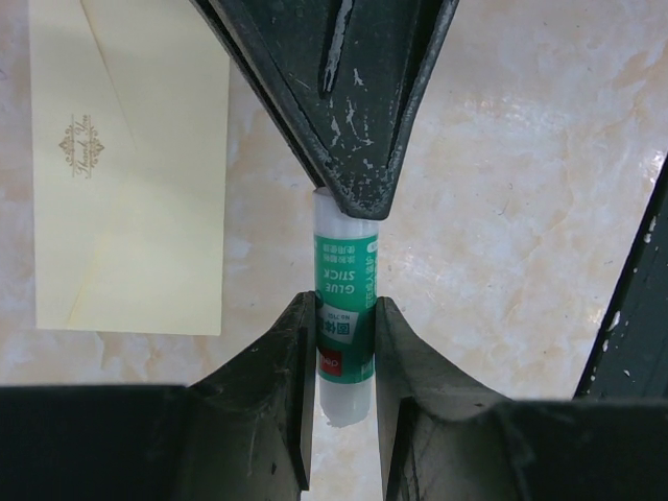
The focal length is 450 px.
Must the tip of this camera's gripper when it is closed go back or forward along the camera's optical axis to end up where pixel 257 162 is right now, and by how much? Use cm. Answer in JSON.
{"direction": "forward", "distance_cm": 12.1}

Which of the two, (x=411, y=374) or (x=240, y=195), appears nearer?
(x=411, y=374)

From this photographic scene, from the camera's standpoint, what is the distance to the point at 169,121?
0.264 m

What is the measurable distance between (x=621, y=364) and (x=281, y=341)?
0.296 m

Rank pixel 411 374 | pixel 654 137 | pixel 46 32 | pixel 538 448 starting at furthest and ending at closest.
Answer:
1. pixel 654 137
2. pixel 46 32
3. pixel 411 374
4. pixel 538 448

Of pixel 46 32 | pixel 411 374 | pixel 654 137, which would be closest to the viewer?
pixel 411 374

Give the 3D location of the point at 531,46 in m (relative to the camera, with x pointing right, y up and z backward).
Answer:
(0.121, 0.124, -0.270)

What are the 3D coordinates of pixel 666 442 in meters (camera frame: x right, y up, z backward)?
(0.023, -0.013, -0.030)

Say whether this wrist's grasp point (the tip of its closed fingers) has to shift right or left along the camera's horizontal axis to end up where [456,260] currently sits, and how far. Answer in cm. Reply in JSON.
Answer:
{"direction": "right", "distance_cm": 7.5}

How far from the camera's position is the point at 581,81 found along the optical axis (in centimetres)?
27.5

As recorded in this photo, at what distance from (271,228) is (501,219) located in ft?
0.475

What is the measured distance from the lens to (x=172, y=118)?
0.264 m

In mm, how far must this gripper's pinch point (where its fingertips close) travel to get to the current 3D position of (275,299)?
141

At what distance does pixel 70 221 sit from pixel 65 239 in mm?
11

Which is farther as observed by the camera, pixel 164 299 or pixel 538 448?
pixel 164 299

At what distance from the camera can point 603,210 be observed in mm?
287

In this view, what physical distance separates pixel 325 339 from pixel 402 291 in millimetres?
156

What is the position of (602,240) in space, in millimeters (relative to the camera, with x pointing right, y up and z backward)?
(176, 6, -290)

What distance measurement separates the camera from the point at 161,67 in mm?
260

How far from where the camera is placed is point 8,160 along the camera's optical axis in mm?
263

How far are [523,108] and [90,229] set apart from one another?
0.895 feet

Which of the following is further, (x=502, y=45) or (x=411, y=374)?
(x=502, y=45)

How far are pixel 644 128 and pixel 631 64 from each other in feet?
0.135

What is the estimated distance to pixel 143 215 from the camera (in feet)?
0.889

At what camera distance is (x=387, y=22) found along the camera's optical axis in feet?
0.325

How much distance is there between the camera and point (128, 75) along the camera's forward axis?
0.850ft

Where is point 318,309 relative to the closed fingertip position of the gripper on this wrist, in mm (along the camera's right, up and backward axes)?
(-8, 1, 11)
